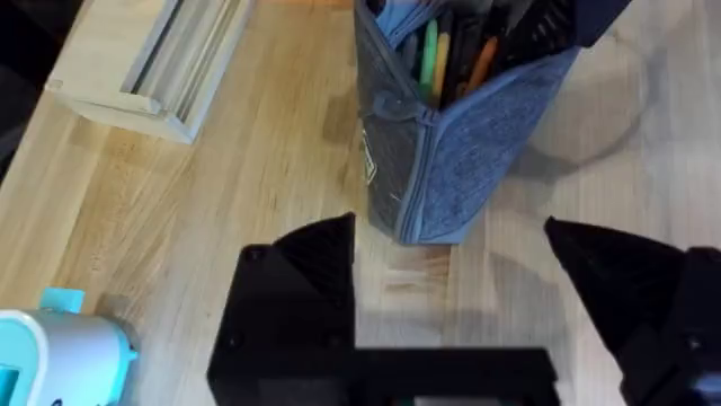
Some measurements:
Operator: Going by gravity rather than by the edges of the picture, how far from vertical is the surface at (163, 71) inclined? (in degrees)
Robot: 26°
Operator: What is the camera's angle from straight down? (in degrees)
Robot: 20°
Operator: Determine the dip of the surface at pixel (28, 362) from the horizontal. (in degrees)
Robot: 1°
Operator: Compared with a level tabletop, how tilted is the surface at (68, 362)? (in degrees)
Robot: 89°
